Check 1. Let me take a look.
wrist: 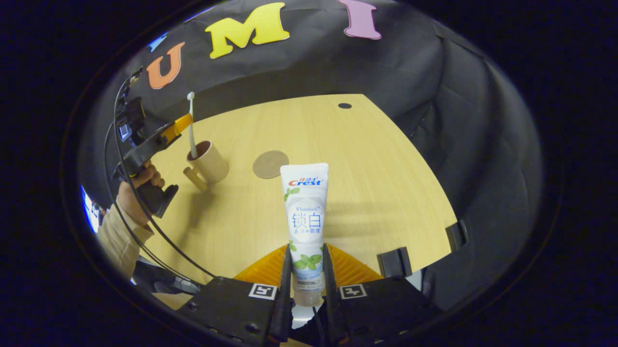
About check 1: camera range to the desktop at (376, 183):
0.32 metres
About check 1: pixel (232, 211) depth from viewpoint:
0.31 metres
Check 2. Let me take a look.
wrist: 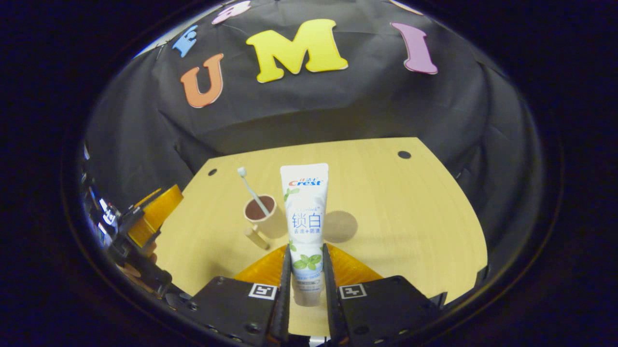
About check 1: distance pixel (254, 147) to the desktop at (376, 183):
0.36 metres
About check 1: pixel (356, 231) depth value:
0.26 metres
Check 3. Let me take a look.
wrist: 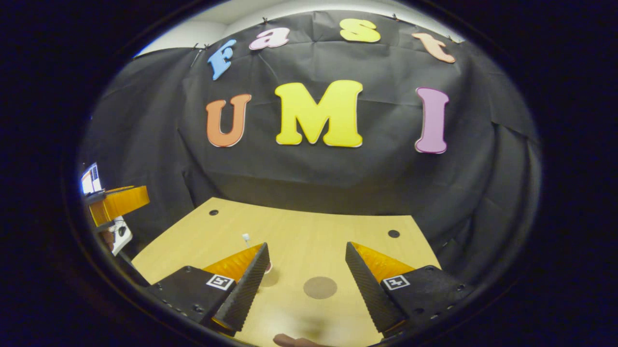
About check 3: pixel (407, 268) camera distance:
0.08 metres
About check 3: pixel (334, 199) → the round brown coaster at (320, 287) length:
0.45 metres
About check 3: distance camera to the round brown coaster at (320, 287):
0.34 metres
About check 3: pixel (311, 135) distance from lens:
0.65 metres
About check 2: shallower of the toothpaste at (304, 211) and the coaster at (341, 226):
the toothpaste
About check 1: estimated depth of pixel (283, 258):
0.11 metres
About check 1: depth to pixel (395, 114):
0.64 metres
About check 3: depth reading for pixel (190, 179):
0.91 metres
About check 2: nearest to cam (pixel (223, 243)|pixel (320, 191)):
pixel (320, 191)
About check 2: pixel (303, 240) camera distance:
0.11 metres
